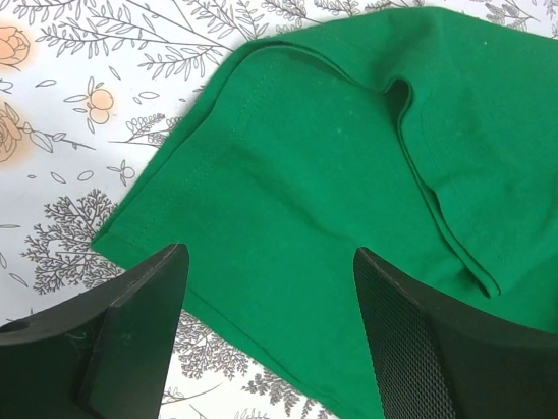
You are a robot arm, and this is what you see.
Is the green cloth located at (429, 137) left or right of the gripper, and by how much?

9.7 centimeters to the right

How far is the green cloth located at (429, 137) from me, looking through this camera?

24.2 centimeters

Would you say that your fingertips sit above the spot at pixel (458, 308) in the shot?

yes

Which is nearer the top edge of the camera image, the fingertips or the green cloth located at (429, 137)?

the green cloth located at (429, 137)

